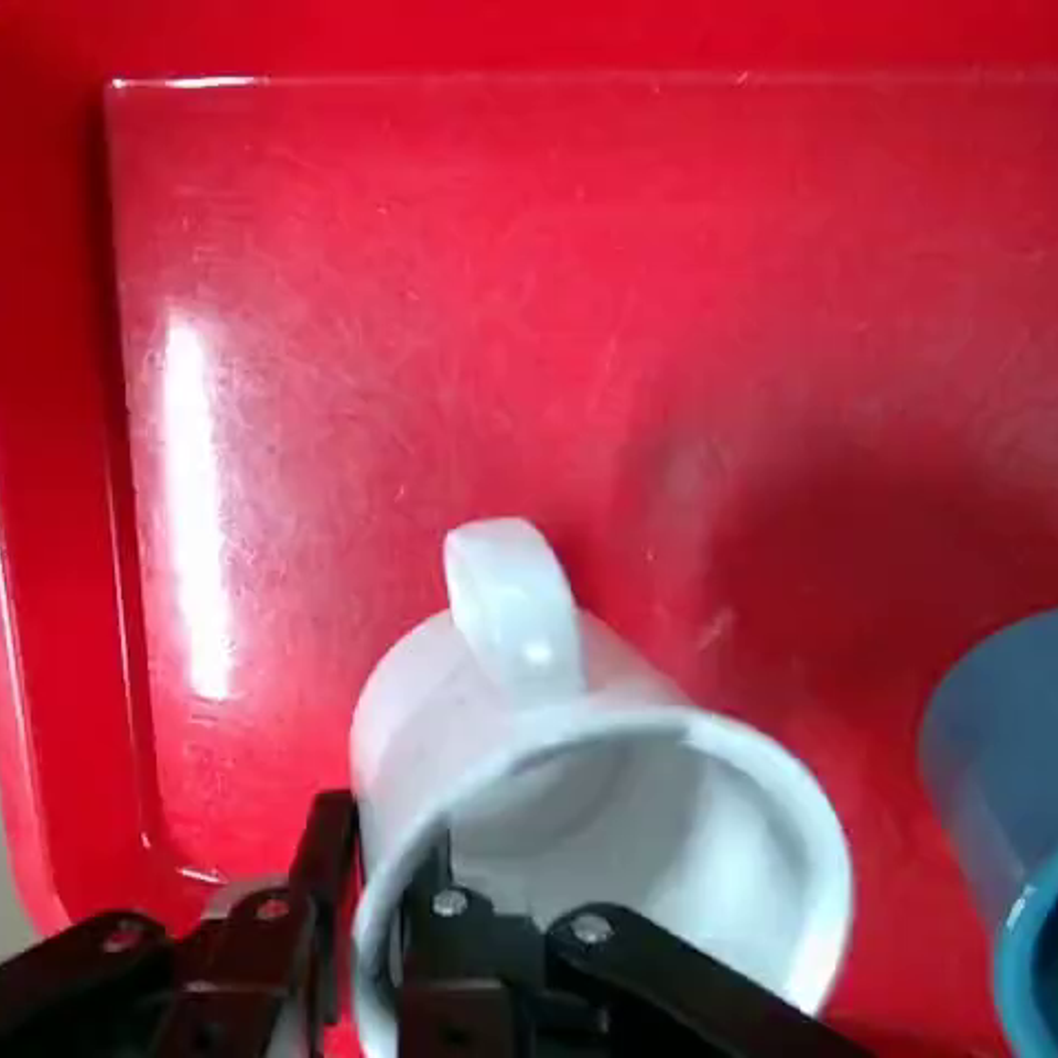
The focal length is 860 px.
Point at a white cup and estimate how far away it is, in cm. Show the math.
Location: (514, 728)
Opposite edges: (358, 797), (788, 752)
Size in the image = √((788 − 358)² + (797 − 752)²) = 432 px
Physical size ≈ 6.8 cm
Depth = focal length × physical size ÷ size in the image = 860 × 6.8 ÷ 432 = 13.5 cm
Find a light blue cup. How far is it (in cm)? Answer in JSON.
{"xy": [1030, 721], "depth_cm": 15.1}
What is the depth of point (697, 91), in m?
0.16
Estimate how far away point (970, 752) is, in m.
0.16
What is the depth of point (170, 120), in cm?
18.7
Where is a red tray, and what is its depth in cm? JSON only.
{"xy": [741, 307], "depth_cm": 17.0}
